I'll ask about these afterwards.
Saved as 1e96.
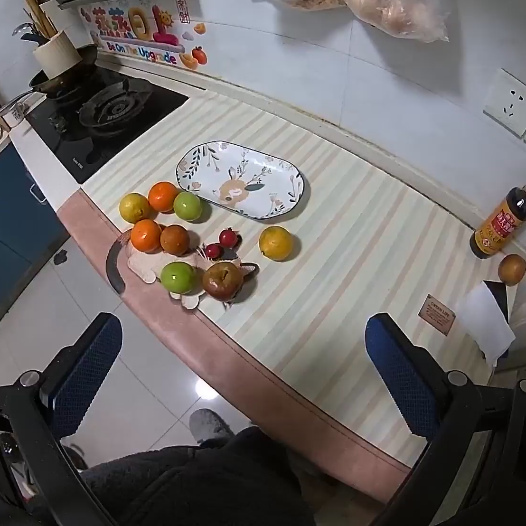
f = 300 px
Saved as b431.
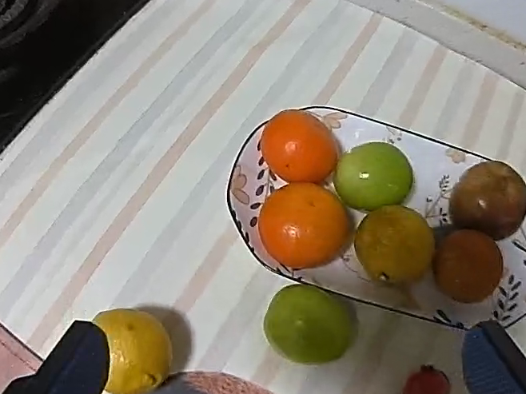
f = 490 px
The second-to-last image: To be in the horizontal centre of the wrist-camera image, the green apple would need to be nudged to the right.
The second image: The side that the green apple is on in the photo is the right.
